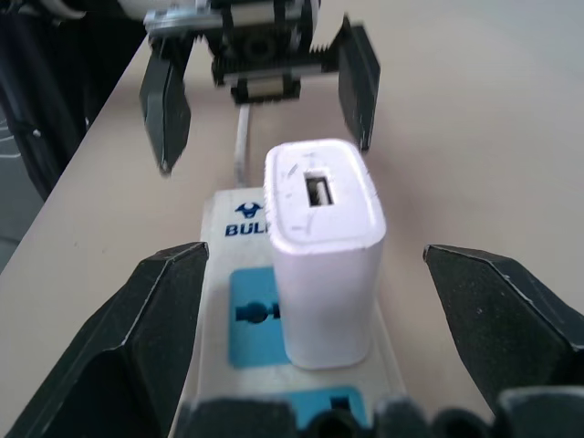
The width of the white charger is 0.9 in.
At its longest, the white charger measures roughly 2.5 in.
The white charger lies at roughly 3.3 in from the camera.
Straight-line distance, the white charger at (323, 205) to the power strip at (240, 360): 2.1 in.
The depth of the power strip is 4.1 in.
